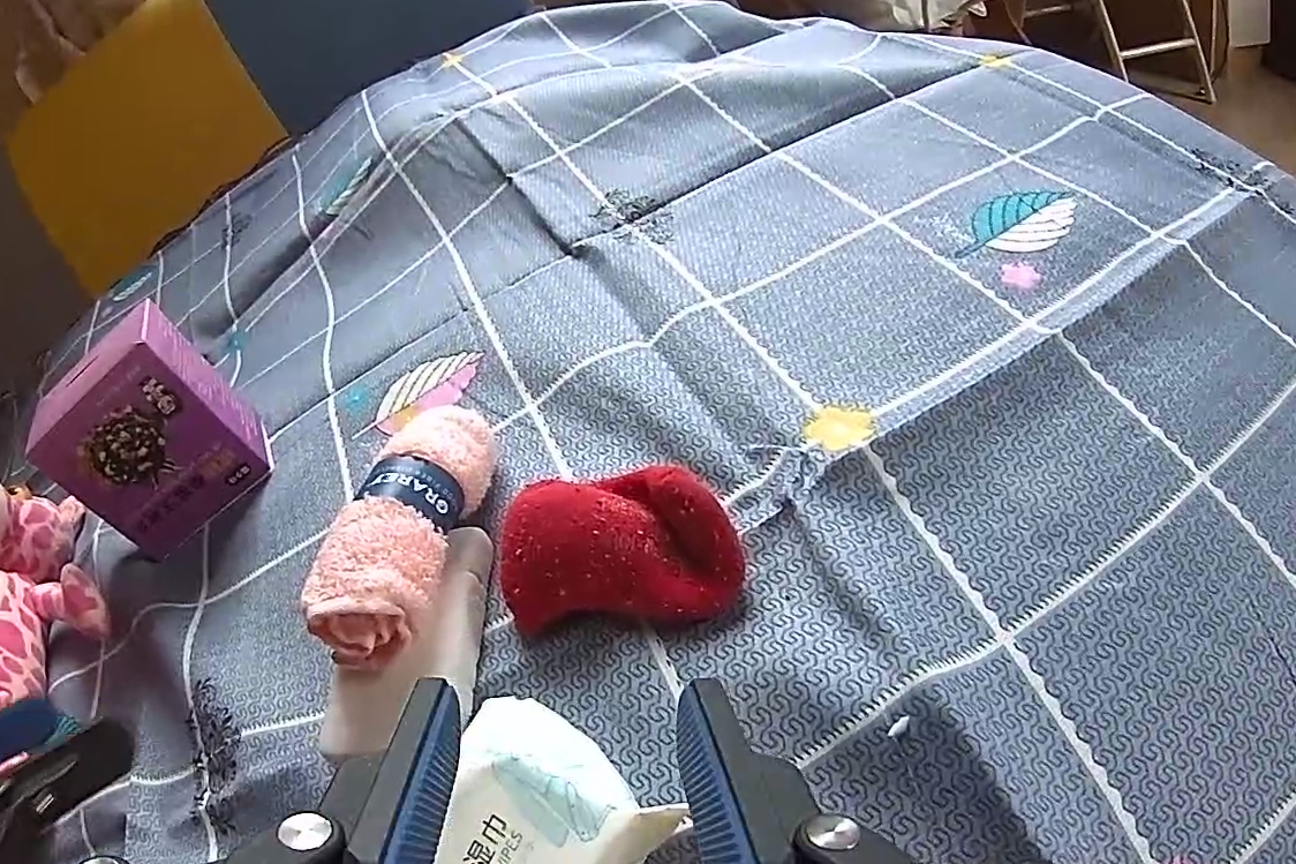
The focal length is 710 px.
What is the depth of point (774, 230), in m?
0.340
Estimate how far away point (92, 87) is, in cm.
68.6
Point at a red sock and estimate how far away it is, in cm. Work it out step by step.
Location: (616, 549)
Edges: (498, 558), (740, 539)
Size in the image = √((740 - 498)² + (558 - 539)²) = 243 px
Physical size ≈ 8.3 cm
Distance from the camera = focal length × physical size / size in the image = 710 × 8.3 / 243 = 24.3 cm
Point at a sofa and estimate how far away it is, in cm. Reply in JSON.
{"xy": [213, 83], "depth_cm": 72.7}
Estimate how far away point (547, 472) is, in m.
0.302
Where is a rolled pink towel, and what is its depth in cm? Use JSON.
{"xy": [398, 536], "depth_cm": 24.2}
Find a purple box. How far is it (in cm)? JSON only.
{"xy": [151, 427], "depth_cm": 33.6}
